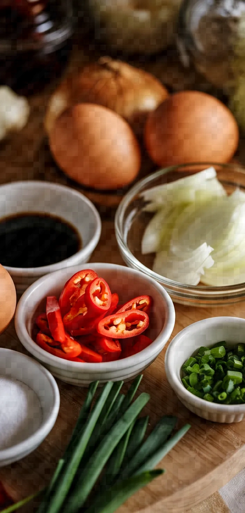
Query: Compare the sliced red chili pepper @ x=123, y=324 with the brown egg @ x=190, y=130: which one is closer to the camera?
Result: The sliced red chili pepper.
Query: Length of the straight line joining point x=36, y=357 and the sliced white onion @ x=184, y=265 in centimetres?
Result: Approx. 10.7 cm.
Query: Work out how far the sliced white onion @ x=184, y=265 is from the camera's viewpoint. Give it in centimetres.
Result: Approx. 43.3 cm.
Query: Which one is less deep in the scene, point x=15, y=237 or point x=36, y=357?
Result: Point x=36, y=357.
